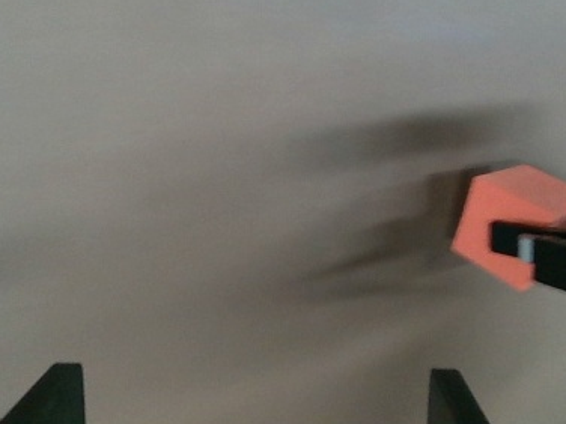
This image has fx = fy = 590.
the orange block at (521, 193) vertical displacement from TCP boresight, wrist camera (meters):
up by 0.036
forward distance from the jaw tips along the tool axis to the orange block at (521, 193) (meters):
0.215
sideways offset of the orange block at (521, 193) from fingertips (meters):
right by 0.157
